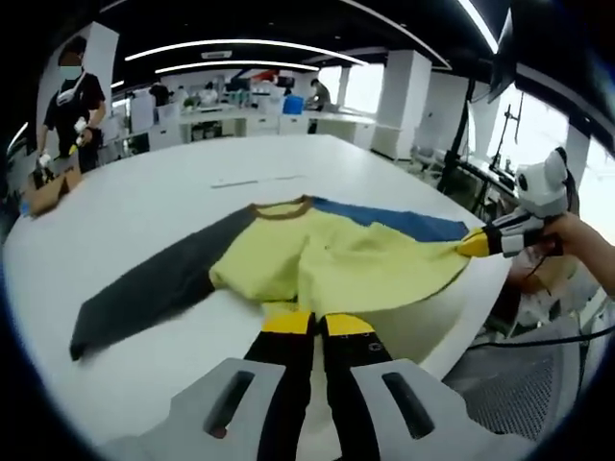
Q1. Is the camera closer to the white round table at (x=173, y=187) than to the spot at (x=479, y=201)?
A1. yes

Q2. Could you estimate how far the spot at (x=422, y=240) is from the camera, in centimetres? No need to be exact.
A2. 39 centimetres

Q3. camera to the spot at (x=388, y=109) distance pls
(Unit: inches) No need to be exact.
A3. 131 inches

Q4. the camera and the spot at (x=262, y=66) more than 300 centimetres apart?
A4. yes

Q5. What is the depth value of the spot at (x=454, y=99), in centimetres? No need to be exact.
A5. 288 centimetres

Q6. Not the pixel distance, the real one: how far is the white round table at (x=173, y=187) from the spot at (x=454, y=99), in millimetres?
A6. 4812 millimetres

